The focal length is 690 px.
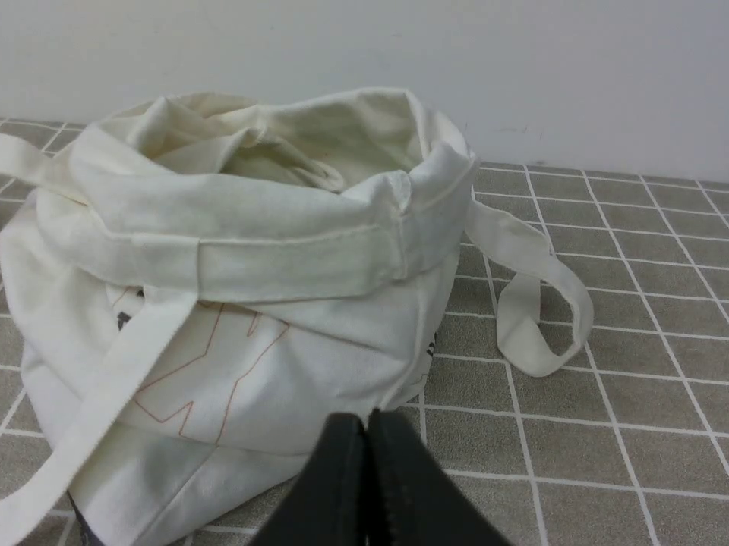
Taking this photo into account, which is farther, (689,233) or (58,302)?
(689,233)

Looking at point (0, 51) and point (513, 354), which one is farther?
point (0, 51)

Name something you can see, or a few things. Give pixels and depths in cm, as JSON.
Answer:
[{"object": "bag", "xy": [253, 302], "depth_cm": 24.6}]

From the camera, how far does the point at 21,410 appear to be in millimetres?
309

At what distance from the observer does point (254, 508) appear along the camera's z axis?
0.908ft

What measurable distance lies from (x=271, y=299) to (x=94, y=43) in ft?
1.274

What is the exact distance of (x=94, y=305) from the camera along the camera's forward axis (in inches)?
10.61

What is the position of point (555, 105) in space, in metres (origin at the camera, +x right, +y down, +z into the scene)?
(0.155, -0.137, 0.570)

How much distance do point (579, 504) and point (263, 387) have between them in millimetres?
150

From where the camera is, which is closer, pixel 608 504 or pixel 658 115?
pixel 608 504

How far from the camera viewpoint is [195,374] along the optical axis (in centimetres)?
24.1

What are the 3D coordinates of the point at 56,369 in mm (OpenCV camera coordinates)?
(-117, 37, 257)

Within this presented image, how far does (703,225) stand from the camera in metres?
0.542

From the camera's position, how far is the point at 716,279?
480 mm

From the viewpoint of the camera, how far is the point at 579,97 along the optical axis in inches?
22.29

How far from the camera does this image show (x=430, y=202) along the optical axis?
0.856 ft

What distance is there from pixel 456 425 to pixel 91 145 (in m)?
0.209

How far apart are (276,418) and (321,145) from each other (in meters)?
0.179
